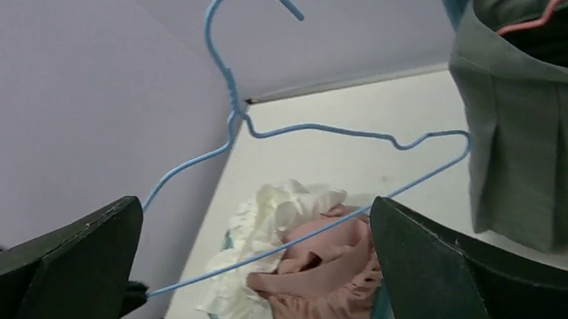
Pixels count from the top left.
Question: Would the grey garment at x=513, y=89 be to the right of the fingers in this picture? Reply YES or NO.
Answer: YES.

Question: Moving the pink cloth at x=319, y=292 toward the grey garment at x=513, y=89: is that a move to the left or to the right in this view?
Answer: Right.

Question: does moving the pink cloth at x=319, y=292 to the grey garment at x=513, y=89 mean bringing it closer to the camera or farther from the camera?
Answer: Closer.

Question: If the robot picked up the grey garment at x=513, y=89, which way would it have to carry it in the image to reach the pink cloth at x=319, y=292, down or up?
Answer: Down.

